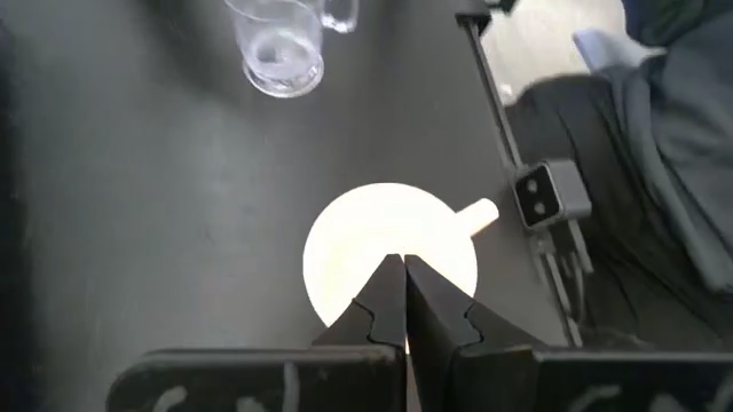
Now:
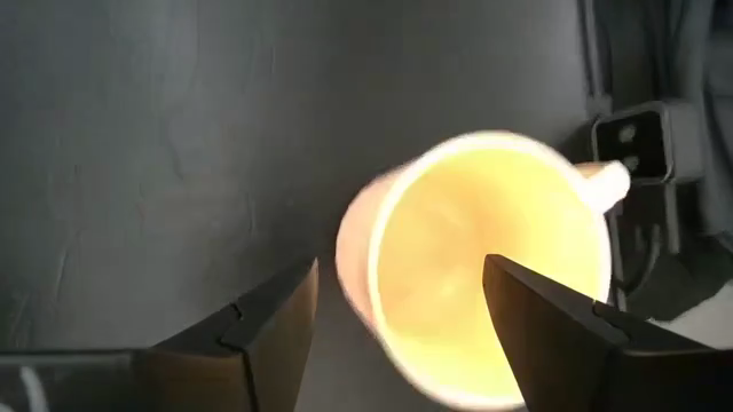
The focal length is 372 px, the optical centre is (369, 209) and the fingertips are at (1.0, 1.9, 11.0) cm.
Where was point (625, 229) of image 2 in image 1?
[558, 261]
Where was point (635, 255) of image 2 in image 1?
[568, 281]
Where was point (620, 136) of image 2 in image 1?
[528, 188]
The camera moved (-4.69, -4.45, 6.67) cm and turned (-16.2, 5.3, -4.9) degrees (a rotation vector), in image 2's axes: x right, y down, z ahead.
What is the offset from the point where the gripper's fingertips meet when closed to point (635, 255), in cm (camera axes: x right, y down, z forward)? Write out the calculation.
Same point in image 1: (568, 281)
Lens distortion: small
Without the rotation = (568, 281) rotated by (16.2, -5.3, 4.9) degrees = (520, 188)
Shift in x = 520 - 635 = -115 px
Pixels from centre = 520 - 369 = 151 px
Depth = (focal length × move right - pixels from centre × move ahead) / shift = (372 × (-4.69) - 151 × 6.67) / (-115) = (-1744.68 - 1007.17) / (-115) = -2751.85 / (-115) = 23.9 cm
Right of the camera ≈ 17.3 cm
Down from the camera ≈ 3.0 cm
From the fingertips = (right, down, depth) - fingertips = (17.3, 3.0, 23.9) - (1.0, 1.9, 11.0) = (16.3, 1.1, 12.9) cm
Between the fingers? no
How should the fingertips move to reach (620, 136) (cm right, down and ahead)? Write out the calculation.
Same point in image 1: (528, 188)
Lens distortion: small
Without the rotation = (528, 188) rotated by (16.2, -5.3, 4.9) degrees = (501, 93)
Shift in x = 501 - 620 = -119 px
Pixels from centre = 501 - 369 = 132 px
Depth = (focal length × move right - pixels from centre × move ahead) / shift = (372 × (-4.69) - 132 × 6.67) / (-119) = (-1744.68 - 880.44) / (-119) = -2625.12 / (-119) = 22.1 cm
Right of the camera ≈ 15.1 cm
Down from the camera ≈ -4.4 cm
From the fingertips = (right, down, depth) - fingertips = (15.1, -4.4, 22.1) - (1.0, 1.9, 11.0) = (14.1, -6.3, 11.1) cm
Between the fingers? no
